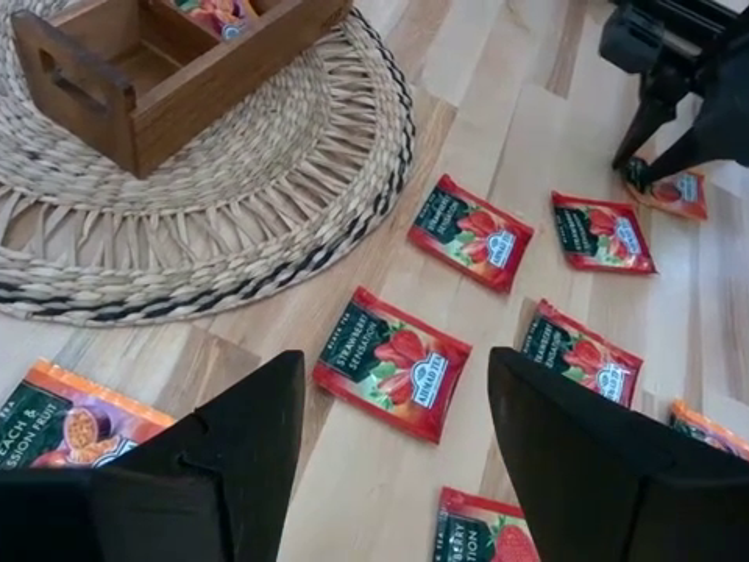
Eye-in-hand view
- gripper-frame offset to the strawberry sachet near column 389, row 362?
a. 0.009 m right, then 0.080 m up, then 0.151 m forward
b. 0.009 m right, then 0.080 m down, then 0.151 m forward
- b.
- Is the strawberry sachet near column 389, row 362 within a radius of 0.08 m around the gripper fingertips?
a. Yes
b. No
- b.
